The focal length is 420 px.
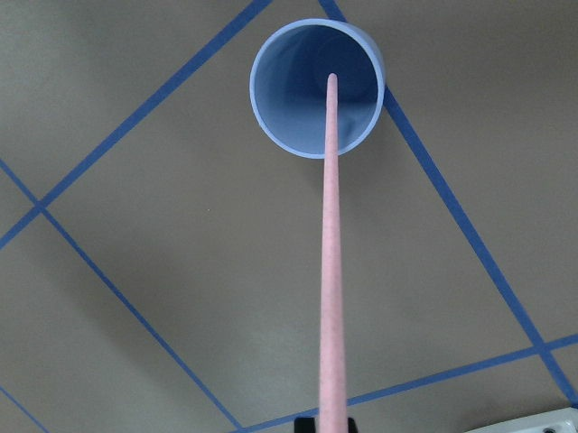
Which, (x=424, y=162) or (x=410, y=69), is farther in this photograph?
(x=424, y=162)

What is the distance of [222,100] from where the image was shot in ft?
1.21

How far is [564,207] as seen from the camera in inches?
12.95

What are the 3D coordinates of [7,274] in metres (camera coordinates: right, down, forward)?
(-0.387, 0.082, 0.570)

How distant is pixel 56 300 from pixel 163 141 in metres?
0.31

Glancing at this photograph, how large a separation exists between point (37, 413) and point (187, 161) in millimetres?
613

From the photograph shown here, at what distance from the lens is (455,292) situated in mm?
389

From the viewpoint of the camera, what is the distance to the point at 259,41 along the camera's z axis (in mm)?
338

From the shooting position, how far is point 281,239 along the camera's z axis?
418 millimetres

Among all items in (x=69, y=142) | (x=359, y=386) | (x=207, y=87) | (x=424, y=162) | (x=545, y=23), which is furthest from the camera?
(x=359, y=386)

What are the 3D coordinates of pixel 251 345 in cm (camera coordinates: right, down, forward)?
(-4.6, 15.5, 49.8)

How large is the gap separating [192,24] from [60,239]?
31.8cm

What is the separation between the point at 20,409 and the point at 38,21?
2.233ft

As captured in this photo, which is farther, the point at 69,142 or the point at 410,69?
the point at 69,142

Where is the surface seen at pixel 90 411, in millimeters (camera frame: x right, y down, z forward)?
(-321, 317, 671)

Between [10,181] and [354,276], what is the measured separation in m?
0.41

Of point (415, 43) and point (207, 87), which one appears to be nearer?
point (415, 43)

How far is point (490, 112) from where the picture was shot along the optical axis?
1.029 feet

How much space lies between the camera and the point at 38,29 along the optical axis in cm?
38.9

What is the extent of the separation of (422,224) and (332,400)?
0.880 ft

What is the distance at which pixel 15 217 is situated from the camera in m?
0.51

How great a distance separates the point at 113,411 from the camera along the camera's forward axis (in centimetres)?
65.2

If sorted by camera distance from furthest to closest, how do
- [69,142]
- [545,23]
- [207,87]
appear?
1. [69,142]
2. [207,87]
3. [545,23]
